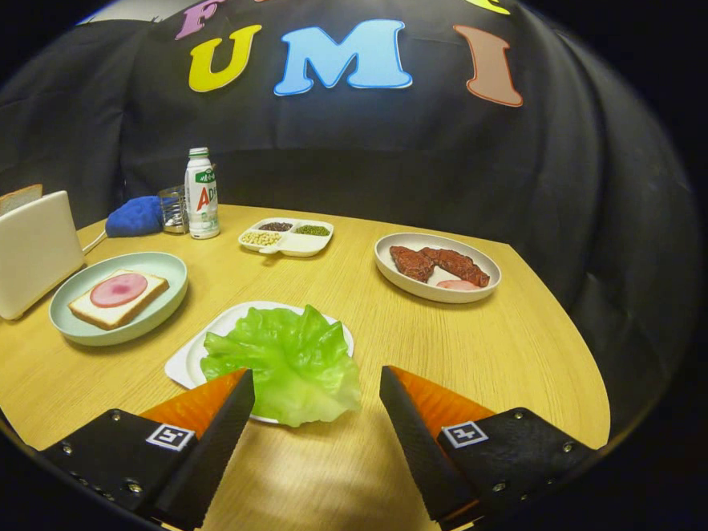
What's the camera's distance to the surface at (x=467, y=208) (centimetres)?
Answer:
56.3 centimetres, roughly.
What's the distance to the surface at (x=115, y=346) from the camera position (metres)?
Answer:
Depth: 0.167 metres.
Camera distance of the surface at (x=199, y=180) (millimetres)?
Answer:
Estimated at 391 millimetres.
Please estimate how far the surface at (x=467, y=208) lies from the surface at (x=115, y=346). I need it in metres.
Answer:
0.686 metres
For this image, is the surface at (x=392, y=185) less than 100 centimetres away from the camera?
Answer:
Yes.
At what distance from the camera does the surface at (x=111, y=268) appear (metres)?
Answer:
I'd say 0.262 metres.
